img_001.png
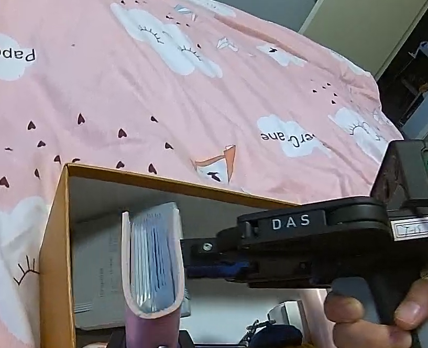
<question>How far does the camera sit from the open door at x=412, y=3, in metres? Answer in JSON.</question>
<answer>{"value_m": 2.177}</answer>
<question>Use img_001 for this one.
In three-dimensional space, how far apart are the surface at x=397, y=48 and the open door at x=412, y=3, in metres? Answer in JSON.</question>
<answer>{"value_m": 0.363}</answer>
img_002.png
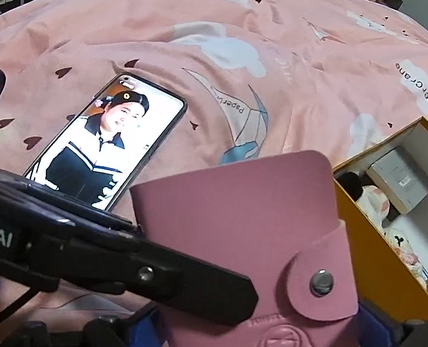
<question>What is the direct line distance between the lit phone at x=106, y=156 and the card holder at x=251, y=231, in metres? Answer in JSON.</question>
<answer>{"value_m": 0.164}</answer>
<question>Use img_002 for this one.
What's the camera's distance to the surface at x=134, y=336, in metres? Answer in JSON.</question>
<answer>{"value_m": 0.094}</answer>
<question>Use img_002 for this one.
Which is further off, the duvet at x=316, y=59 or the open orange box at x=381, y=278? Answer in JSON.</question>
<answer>{"value": "duvet"}</answer>
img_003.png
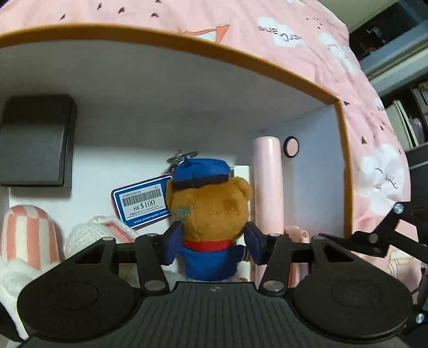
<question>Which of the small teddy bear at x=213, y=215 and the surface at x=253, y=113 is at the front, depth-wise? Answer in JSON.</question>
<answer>{"value": "small teddy bear at x=213, y=215"}</answer>
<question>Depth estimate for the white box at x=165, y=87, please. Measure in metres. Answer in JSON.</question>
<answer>{"value_m": 0.145}</answer>
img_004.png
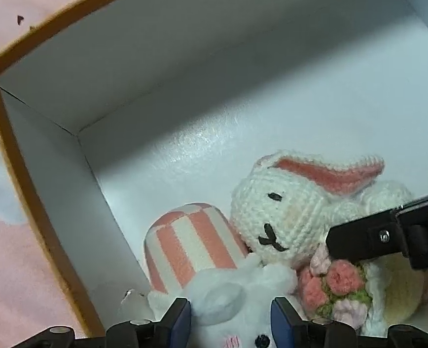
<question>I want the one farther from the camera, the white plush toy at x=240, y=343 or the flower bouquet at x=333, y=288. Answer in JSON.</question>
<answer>{"value": "flower bouquet"}</answer>
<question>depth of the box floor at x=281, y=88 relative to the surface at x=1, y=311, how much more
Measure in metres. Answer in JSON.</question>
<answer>{"value_m": 0.057}</answer>
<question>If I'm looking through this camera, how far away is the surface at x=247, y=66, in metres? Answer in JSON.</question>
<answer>{"value_m": 0.259}</answer>
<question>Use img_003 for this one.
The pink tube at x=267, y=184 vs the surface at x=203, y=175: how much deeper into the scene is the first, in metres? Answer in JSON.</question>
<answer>{"value_m": 0.042}</answer>
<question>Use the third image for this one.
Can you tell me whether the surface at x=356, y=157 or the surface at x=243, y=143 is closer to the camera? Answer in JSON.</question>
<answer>{"value": "surface at x=243, y=143"}</answer>
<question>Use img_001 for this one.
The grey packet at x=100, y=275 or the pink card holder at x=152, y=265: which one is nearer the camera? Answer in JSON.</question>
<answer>{"value": "pink card holder"}</answer>
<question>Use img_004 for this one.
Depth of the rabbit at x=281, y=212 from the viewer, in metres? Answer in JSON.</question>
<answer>{"value_m": 0.182}</answer>
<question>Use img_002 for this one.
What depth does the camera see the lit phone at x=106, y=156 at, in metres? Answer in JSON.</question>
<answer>{"value_m": 0.248}</answer>
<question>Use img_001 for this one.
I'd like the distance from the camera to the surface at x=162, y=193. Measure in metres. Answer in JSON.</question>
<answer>{"value_m": 0.281}</answer>
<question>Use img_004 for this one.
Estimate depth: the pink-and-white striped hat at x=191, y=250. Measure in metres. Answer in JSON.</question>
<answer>{"value_m": 0.178}</answer>
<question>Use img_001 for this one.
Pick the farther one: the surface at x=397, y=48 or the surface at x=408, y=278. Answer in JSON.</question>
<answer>{"value": "surface at x=397, y=48"}</answer>
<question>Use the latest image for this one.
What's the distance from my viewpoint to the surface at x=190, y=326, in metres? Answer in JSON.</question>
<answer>{"value_m": 0.135}</answer>
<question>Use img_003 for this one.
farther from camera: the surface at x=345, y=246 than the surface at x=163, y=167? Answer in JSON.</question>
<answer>{"value": false}</answer>
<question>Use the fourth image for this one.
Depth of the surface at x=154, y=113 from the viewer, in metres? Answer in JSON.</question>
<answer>{"value_m": 0.256}</answer>
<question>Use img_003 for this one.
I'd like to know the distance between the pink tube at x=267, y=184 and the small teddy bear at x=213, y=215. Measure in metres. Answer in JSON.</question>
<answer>{"value_m": 0.072}</answer>
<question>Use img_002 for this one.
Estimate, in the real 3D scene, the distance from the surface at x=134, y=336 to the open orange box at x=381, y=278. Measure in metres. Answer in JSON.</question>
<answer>{"value_m": 0.292}</answer>
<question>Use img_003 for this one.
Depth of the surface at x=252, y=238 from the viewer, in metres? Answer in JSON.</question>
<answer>{"value_m": 0.117}</answer>
